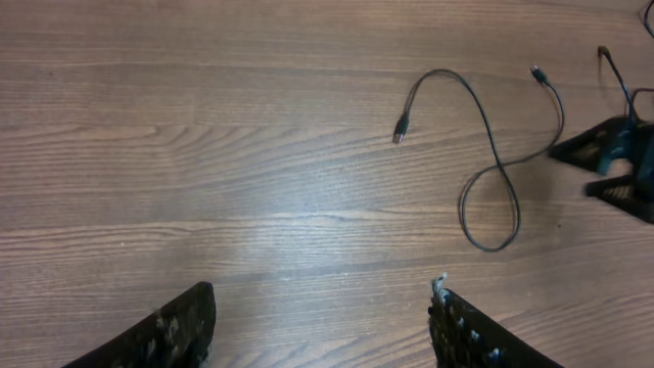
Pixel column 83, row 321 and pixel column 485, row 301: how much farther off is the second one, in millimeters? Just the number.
112
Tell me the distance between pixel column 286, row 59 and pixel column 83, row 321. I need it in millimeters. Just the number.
413
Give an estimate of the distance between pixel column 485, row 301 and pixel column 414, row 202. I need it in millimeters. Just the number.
175
